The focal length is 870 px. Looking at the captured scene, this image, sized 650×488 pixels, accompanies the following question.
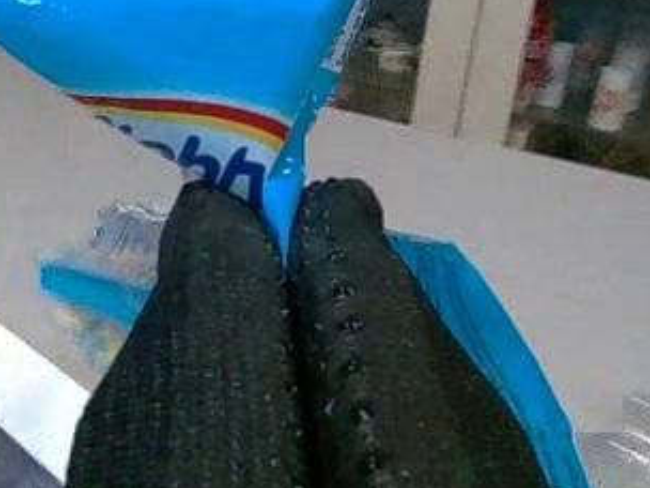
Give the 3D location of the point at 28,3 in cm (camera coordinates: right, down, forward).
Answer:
(-3.4, -2.7, 9.2)

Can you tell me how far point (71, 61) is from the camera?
0.096 m

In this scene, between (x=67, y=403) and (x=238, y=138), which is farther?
(x=67, y=403)

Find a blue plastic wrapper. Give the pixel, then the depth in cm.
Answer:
[172, 39], 9.6 cm

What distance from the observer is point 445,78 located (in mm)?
1166

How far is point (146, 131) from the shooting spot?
102 millimetres

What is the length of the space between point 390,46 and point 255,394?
48.52 inches

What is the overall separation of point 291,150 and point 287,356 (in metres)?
0.037

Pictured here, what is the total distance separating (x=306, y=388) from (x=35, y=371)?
21.4 centimetres

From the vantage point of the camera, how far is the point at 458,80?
1.162m

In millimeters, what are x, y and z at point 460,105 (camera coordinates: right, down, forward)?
(180, -188, 1176)

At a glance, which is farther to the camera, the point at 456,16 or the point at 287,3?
the point at 456,16

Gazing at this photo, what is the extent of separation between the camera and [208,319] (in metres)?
0.070

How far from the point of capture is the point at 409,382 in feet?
0.219

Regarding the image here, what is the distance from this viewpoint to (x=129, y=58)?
0.314 feet

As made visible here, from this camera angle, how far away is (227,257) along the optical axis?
85 millimetres

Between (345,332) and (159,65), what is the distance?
0.043m

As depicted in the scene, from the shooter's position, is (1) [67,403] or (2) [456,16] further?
(2) [456,16]
